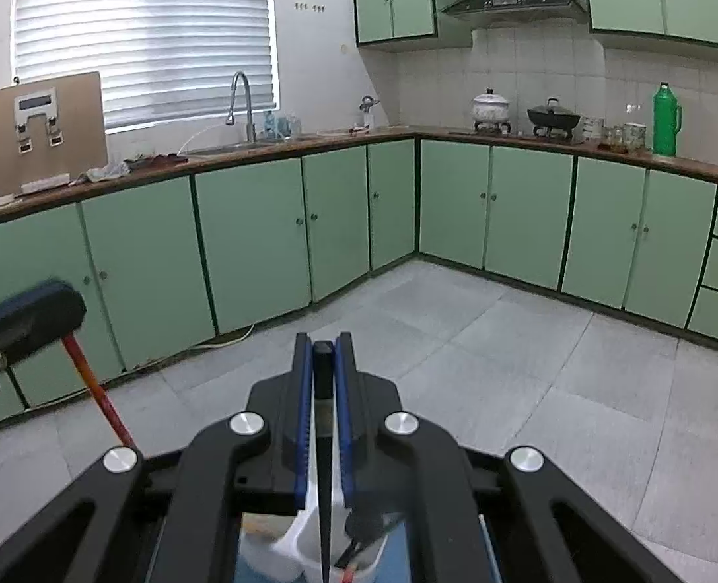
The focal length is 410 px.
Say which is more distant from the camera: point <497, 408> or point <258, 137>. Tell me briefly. Point <258, 137>.
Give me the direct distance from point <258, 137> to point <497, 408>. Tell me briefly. I get 5.6 feet.
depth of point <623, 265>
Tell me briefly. Approximately 5.3 feet.
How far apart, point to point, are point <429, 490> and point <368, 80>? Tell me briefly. Looks like 9.3 feet.
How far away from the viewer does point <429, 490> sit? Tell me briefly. Depth: 0.2 feet.
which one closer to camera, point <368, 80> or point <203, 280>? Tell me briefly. Point <203, 280> is closest.
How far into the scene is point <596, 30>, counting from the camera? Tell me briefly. The camera is 4.4 feet from point <596, 30>.
